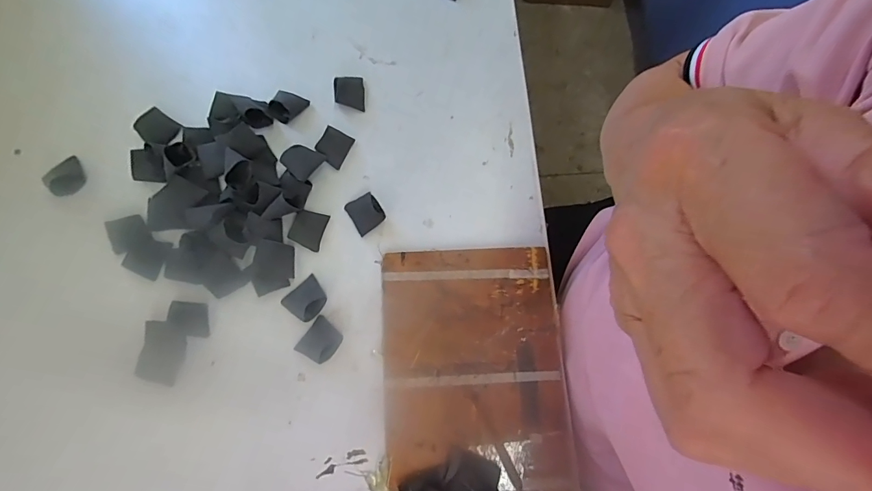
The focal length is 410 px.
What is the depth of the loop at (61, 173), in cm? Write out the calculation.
Edge pixels: (45, 187), (81, 163)
Actual span ≈ 4.7 cm
Span in pixels = √((81 - 45)² + (187 - 163)²) = 43 px
Depth = focal length · actual span / span in pixels = 410 · 4.7 / 43 = 44.8 cm
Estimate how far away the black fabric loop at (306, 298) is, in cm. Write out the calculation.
Edge pixels: (284, 307), (316, 279)
Actual span ≈ 4.5 cm
Span in pixels = √((316 - 284)² + (307 - 279)²) = 43 px
Depth = focal length · actual span / span in pixels = 410 · 4.5 / 43 = 42.9 cm
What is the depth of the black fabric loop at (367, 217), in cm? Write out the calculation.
Edge pixels: (357, 198), (375, 227)
Actual span ≈ 3.8 cm
Span in pixels = √((375 - 357)² + (227 - 198)²) = 34 px
Depth = focal length · actual span / span in pixels = 410 · 3.8 / 34 = 45.8 cm
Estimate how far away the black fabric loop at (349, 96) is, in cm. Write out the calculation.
Edge pixels: (357, 77), (358, 110)
Actual span ≈ 4.0 cm
Span in pixels = √((358 - 357)² + (110 - 77)²) = 33 px
Depth = focal length · actual span / span in pixels = 410 · 4.0 / 33 = 49.7 cm
